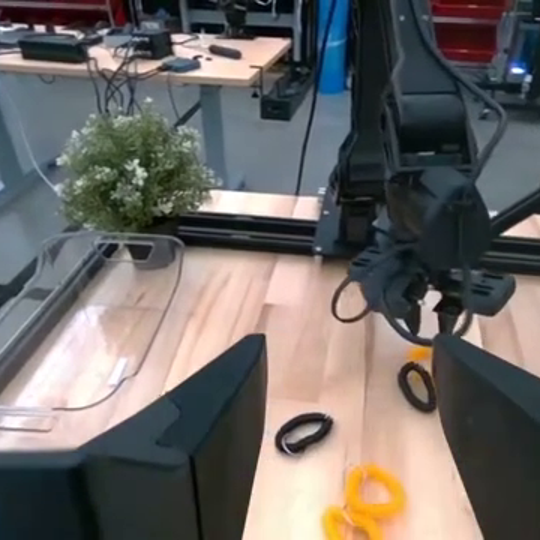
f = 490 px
How does the arm need to move the fingertips, in the gripper frame, to reach the black spring keychain at (422, 405)?
right 107 millimeters / down 247 millimeters / forward 334 millimeters
Would the orange-yellow spring keychain at (359, 515) remain out ahead of the end effector after it moves 100 millimeters forward? Return a boolean.
true
Give the vertical distance between the gripper's pointing direction and the orange-yellow spring keychain at (359, 515) in the hand-mounted camera view.
down 278 millimeters
lateral offset of the orange-yellow spring keychain at (359, 515) from the gripper fingers?
right 32 millimeters
